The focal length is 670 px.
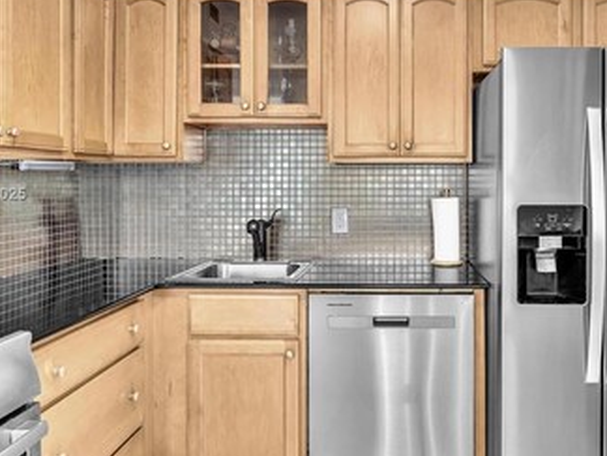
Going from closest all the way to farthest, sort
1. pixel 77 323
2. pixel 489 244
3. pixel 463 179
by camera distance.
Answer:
pixel 77 323, pixel 489 244, pixel 463 179

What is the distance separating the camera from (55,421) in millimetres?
2012

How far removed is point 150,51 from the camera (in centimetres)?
302

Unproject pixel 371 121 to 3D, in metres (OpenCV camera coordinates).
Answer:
(0.30, -0.47, 2.91)

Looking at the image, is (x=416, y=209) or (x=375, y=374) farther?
(x=416, y=209)

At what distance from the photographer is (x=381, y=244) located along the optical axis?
3257mm

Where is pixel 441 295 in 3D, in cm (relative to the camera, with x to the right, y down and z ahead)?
(54, 26, 258)

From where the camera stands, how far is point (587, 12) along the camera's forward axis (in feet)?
9.00

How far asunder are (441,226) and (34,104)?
175 cm

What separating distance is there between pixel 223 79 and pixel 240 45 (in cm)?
17

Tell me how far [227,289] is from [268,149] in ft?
2.76

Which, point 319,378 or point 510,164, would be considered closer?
point 510,164

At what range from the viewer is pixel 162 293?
2805 mm

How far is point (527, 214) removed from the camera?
2.25m

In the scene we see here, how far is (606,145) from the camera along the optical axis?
2.16m

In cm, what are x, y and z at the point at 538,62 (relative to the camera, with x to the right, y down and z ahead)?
(80, -56, 219)

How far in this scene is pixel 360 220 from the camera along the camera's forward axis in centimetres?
326

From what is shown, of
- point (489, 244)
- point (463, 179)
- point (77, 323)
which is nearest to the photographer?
point (77, 323)

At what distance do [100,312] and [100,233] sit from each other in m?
1.07

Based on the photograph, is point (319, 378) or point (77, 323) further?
point (319, 378)

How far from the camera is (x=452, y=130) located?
2.87 meters

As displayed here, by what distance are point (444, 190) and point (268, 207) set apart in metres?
0.86

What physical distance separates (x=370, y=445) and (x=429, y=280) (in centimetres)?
68
